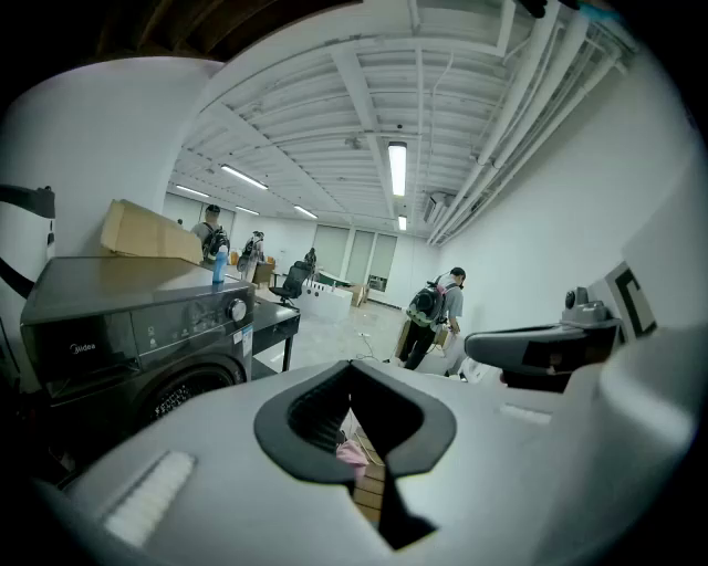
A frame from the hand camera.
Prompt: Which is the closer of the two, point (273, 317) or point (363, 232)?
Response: point (273, 317)

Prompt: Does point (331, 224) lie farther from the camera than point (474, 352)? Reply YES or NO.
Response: YES

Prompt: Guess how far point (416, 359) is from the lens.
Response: around 188 cm

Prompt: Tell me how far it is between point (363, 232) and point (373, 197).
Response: around 111 cm

